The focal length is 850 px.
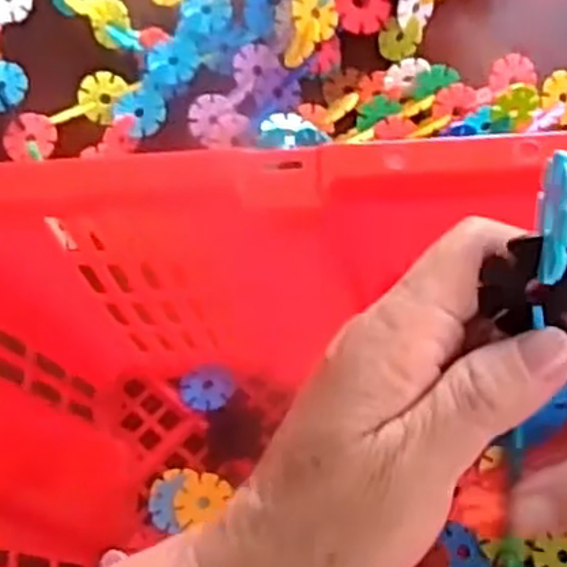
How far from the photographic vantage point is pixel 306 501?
8.08 inches

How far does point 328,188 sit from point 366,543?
188 mm

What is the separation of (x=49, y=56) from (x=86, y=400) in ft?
0.784

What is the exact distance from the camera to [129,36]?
0.587 meters

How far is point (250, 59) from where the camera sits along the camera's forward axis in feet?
1.847

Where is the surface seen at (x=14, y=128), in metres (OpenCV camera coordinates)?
(-0.161, -0.092, 0.564)

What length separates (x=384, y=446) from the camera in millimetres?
202

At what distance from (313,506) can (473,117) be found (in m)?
0.363

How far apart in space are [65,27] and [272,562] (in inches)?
19.13

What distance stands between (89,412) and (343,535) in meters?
0.317

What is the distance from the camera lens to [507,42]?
1.887ft

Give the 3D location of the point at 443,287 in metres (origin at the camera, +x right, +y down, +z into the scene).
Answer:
(0.041, 0.001, 0.215)

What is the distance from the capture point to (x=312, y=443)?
206 mm

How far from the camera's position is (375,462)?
201 millimetres

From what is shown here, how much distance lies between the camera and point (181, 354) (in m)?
0.500

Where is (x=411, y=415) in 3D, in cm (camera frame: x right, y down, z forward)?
(3.1, 3.3, 20.5)

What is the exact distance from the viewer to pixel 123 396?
504 millimetres
